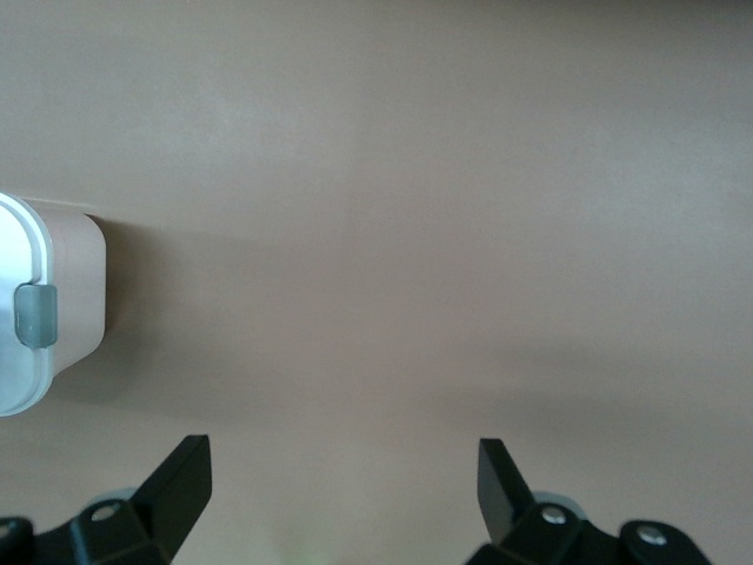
[INFO] shift to point the jaws at the lid at (27, 291): 13 in left / 1 in up
[INFO] the lid at (27, 291) range from camera: 17 in
